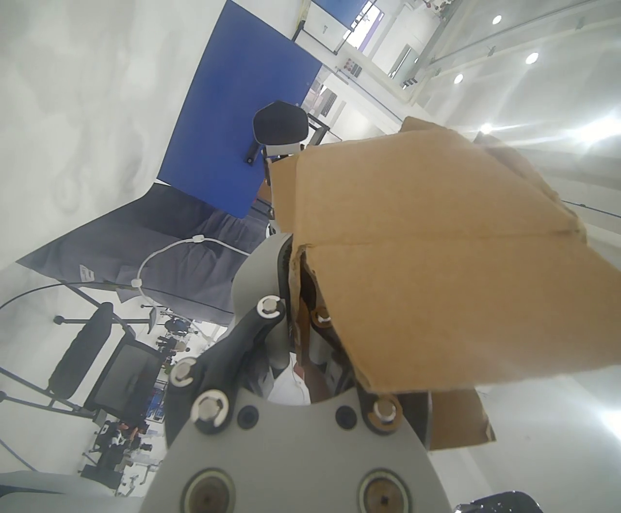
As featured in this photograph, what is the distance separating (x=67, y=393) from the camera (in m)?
1.021

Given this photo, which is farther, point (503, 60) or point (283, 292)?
point (503, 60)

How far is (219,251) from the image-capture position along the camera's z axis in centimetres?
77.2

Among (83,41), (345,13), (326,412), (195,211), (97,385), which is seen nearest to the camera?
(326,412)

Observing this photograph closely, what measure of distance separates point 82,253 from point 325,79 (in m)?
6.376

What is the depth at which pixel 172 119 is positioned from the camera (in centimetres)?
39.1

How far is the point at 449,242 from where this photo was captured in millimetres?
80

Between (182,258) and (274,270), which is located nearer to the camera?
(274,270)

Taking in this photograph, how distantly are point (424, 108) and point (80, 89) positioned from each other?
23.537 ft

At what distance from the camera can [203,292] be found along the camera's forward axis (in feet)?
2.368

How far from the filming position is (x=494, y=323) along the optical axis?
6.8cm

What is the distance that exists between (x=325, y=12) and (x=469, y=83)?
3403 millimetres

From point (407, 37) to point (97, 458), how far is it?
32.157 ft

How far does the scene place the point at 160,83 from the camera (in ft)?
0.990

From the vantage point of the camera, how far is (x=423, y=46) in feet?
16.787

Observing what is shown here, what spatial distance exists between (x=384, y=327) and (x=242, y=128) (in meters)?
0.570

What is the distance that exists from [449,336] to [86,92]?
12.55 inches

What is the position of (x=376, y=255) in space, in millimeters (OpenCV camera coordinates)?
(26, 0, 82)

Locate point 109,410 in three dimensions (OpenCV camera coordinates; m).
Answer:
(-1.070, 0.855, 1.206)

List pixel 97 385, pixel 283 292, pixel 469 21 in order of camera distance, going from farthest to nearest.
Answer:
pixel 469 21 > pixel 97 385 > pixel 283 292

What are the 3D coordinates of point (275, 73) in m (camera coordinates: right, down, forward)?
(-0.056, -0.396, 0.488)

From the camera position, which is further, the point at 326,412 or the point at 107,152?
the point at 107,152

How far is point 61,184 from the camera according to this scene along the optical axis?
0.716 ft
